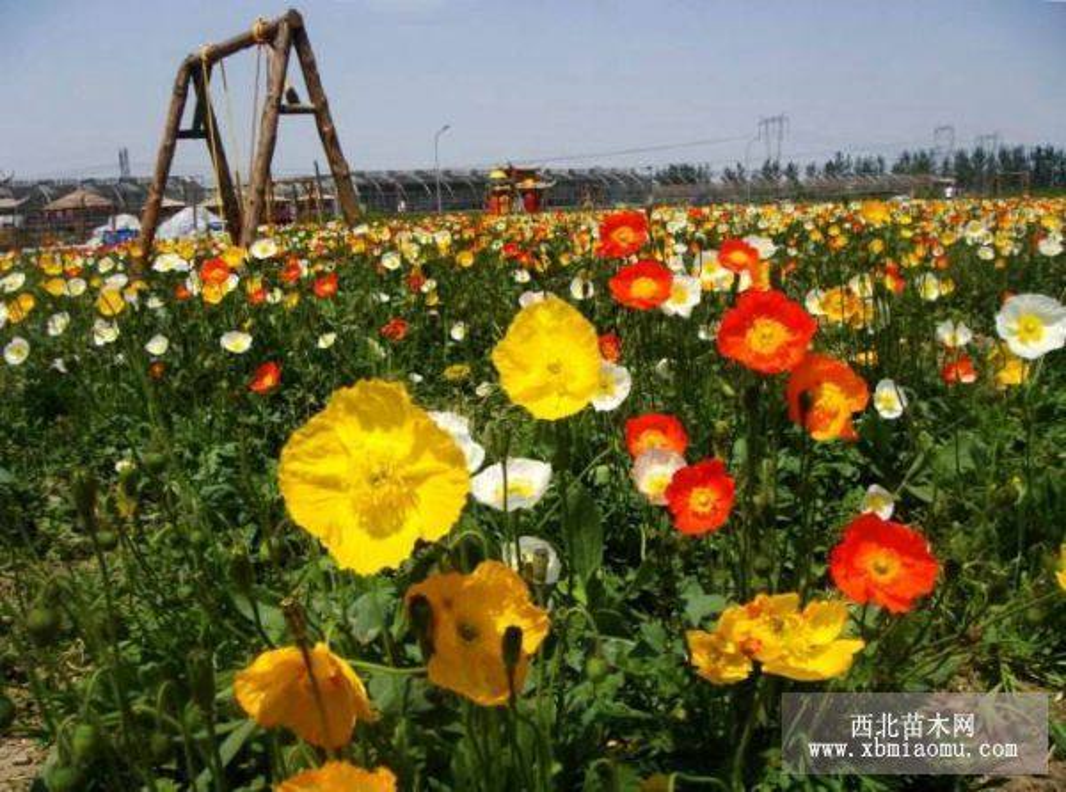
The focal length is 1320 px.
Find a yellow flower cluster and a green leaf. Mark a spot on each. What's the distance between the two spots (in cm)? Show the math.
Yellow flower cluster: at (775, 641), depth: about 71.6 cm
Green leaf: at (583, 533), depth: about 94.7 cm
Difference in the image plane: about 10.2 cm
Depth difference = 94.7 - 71.6 = 23.1 cm
Straight-line distance = sqrt(difference in the image plane^2 + depth difference^2) = sqrt(10.2^2 + 23.1^2) = 25.3 cm
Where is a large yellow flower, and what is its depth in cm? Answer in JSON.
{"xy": [373, 476], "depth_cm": 64.4}
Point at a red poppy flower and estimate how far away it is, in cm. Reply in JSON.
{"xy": [883, 563], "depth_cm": 76.0}
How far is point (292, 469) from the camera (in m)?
0.632
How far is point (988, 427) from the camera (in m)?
1.221
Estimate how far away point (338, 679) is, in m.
0.615
